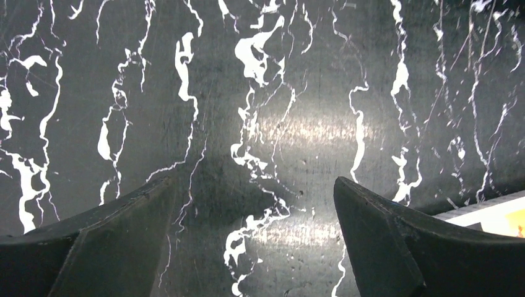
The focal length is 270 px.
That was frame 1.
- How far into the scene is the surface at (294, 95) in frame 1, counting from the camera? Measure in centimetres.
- 21.4 cm.
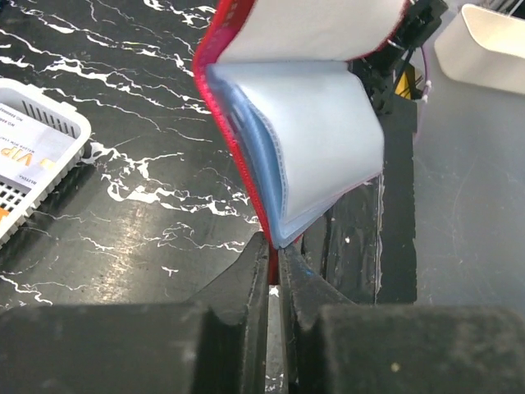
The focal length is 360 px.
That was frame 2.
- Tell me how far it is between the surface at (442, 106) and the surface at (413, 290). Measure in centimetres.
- 33.3 cm or so.
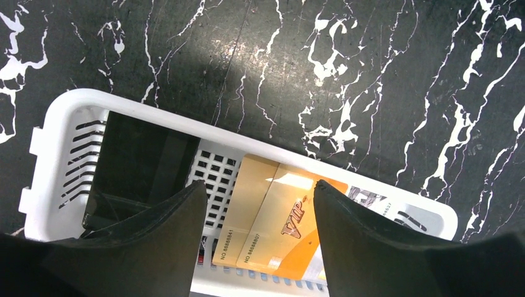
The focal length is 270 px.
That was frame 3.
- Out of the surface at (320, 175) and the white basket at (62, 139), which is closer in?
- Looks like the white basket at (62, 139).
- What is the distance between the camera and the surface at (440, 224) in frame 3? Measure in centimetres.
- It's about 19.5 cm away.
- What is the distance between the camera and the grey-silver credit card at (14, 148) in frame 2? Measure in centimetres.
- That's 33.9 cm.
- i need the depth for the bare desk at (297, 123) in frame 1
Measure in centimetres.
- I'd estimate 21.4 cm.
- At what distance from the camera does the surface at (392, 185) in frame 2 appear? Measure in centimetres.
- It's 47.9 cm away.
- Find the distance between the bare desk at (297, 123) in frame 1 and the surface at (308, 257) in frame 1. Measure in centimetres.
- They're about 10.7 cm apart.
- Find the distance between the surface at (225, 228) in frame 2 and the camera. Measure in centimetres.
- 38.8 cm from the camera.
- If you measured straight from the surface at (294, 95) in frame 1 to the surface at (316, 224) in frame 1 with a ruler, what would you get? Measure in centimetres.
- Looks like 10.5 cm.
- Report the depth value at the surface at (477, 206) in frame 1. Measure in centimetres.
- 20.8 cm from the camera.
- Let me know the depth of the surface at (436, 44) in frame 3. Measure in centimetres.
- The surface at (436, 44) in frame 3 sits about 19.8 cm away.
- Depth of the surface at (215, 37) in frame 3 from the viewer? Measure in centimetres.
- 17.4 cm or so.
